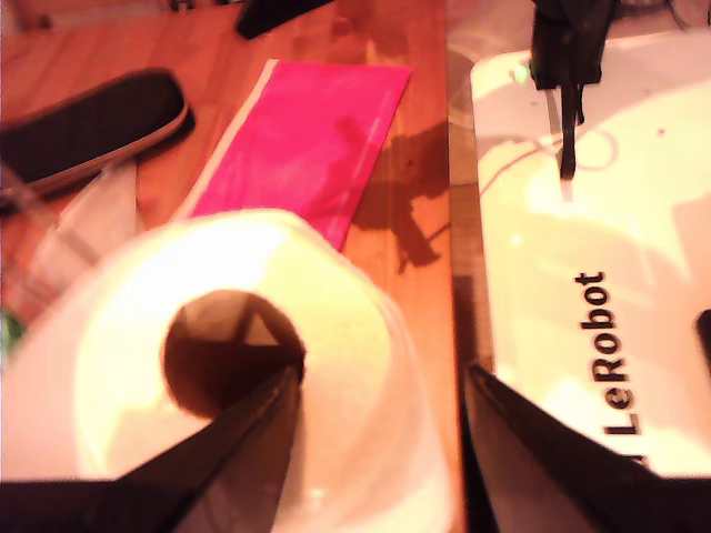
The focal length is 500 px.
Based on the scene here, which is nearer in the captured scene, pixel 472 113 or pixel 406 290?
pixel 406 290

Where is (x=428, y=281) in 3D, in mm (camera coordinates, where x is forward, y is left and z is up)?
(392, -51, -7)

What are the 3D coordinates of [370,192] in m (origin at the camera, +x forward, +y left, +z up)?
(0.451, -0.007, 0.072)

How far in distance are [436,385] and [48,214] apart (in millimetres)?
423

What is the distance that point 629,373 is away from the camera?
32.2 centimetres

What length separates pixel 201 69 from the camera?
600 millimetres

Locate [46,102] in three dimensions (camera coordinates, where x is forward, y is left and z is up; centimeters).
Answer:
(61.8, 38.8, 20.8)

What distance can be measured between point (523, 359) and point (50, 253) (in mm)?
430

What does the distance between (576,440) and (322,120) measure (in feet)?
1.570

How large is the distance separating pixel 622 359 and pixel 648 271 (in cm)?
7.3

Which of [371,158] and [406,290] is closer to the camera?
[406,290]

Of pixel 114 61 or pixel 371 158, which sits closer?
pixel 371 158

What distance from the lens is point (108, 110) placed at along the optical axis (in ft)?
1.672

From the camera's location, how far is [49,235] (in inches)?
19.18

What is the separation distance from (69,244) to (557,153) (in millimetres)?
451

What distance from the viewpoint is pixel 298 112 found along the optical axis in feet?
1.726

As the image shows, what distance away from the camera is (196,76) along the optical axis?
59.4 cm

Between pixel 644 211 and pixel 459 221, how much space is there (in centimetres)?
13.9

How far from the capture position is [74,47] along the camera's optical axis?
68.1 cm

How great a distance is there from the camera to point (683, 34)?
47.7cm

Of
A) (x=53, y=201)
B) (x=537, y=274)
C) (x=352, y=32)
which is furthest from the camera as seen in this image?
(x=352, y=32)

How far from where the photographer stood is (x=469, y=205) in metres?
0.425

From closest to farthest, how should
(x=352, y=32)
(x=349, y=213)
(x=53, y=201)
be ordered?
(x=349, y=213), (x=53, y=201), (x=352, y=32)
